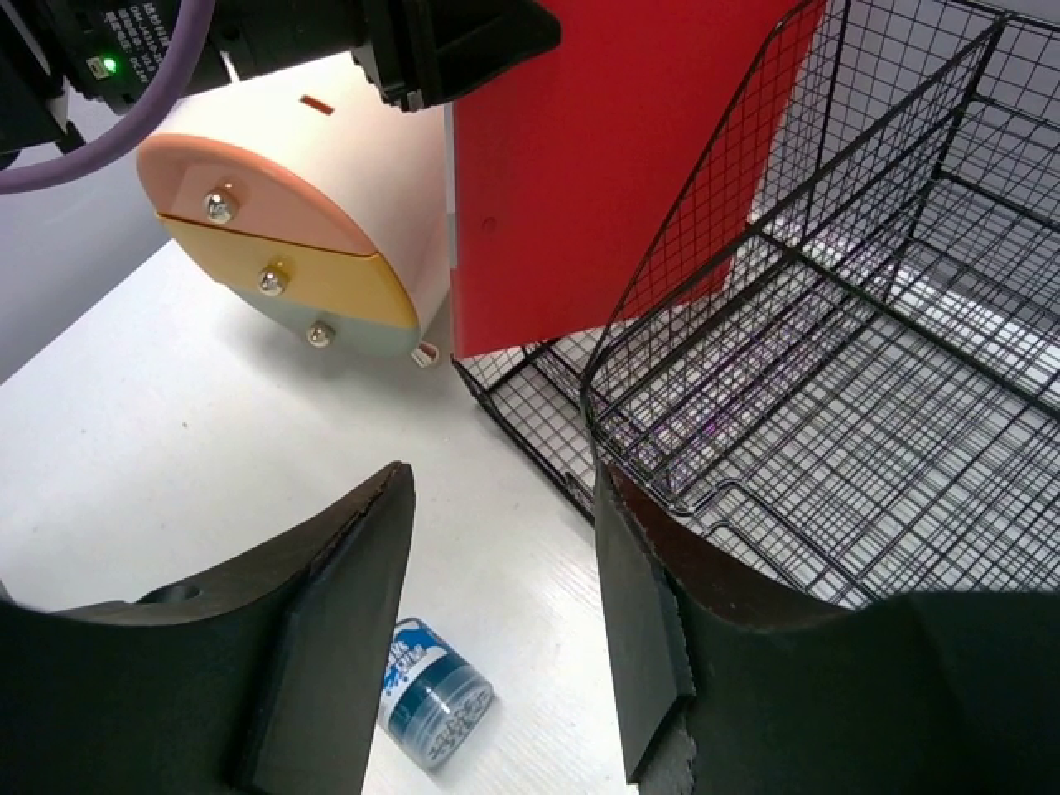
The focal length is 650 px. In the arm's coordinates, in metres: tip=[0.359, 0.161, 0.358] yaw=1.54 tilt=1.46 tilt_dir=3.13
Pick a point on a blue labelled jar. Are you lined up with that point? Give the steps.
Blue labelled jar: pixel (436, 699)
Where the gripper would land, going straight down: (625, 702)
Offset right in the picture ~ -0.112 m
Offset up in the picture ~ -0.003 m
Picture right, in the arm's axes = (cos(yaw), sin(yaw)) = (cos(1.54), sin(1.54)) = (0.031, 1.000)
Picture up, in the arm's axes = (-sin(yaw), cos(yaw)) = (-1.000, 0.031)
Move = offset right * picture right + offset up * picture up = -0.112 * (0.031, 1.000) + (-0.003) * (-1.000, 0.031) = (0.000, -0.112) m
New position = tip + move = (0.359, 0.161) + (0.000, -0.112) = (0.359, 0.049) m
Distance to move = sqrt(0.000**2 + (-0.112)**2) = 0.112 m
Lined up (within 0.02 m)? 0.112 >= 0.02, so no
